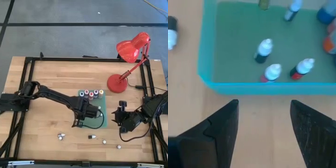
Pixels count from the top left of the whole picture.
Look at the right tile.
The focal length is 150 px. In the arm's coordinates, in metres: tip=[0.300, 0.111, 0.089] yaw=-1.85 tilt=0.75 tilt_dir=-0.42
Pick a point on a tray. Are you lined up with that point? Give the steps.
Tray: at (242, 86)
Going straight down, the gripper lands at: (248, 125)
Offset right in the image ≈ -0.014 m
Offset up in the image ≈ 0.032 m
Image right, in the arm's axes = (cos(yaw), sin(yaw)) = (cos(-1.85), sin(-1.85)) = (-0.276, -0.961)
Image up, in the arm's axes = (-sin(yaw), cos(yaw)) = (0.961, -0.276)
Move = offset right * image right + offset up * image up = -0.014 * (-0.276, -0.961) + 0.032 * (0.961, -0.276) = (0.035, 0.005) m
New position = tip + move = (0.300, 0.111) + (0.035, 0.005) = (0.335, 0.116) m
Distance to move = sqrt(0.035^2 + 0.005^2) = 0.035 m
Lined up (within 0.02 m)? 0.035 >= 0.02, so no
